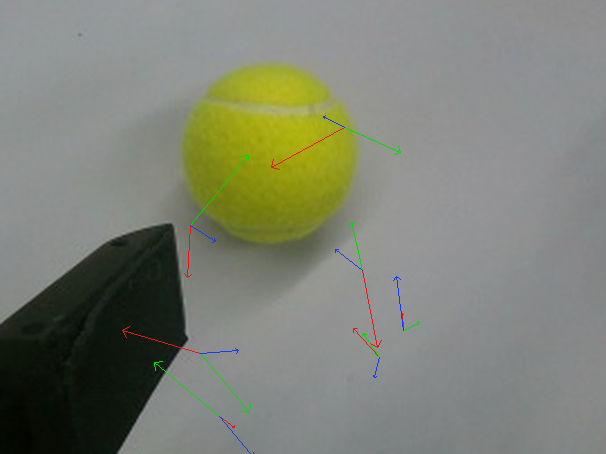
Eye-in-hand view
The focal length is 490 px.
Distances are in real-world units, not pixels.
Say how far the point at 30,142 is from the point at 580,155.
28.2 centimetres
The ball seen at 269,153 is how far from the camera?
16.1 centimetres
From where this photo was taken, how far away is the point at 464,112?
26.8 centimetres
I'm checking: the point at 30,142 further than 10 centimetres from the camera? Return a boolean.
true
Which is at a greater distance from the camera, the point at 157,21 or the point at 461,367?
the point at 157,21
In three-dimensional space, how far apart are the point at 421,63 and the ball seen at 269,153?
15.9 centimetres
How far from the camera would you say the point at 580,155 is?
27.2 centimetres
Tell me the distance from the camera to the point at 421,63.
27.8 centimetres
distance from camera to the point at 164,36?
25.2 centimetres
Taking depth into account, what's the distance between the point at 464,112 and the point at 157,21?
16.9 centimetres
